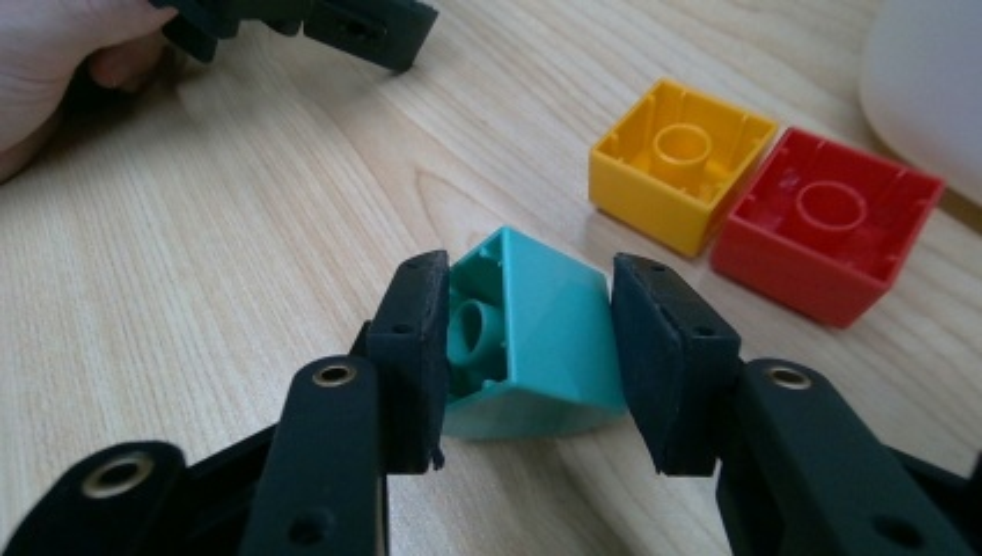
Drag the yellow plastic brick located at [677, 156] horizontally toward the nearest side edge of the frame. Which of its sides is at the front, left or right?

right

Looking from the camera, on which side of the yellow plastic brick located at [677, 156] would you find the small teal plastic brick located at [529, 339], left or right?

left

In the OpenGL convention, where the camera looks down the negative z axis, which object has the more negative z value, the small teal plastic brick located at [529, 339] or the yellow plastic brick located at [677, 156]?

the yellow plastic brick

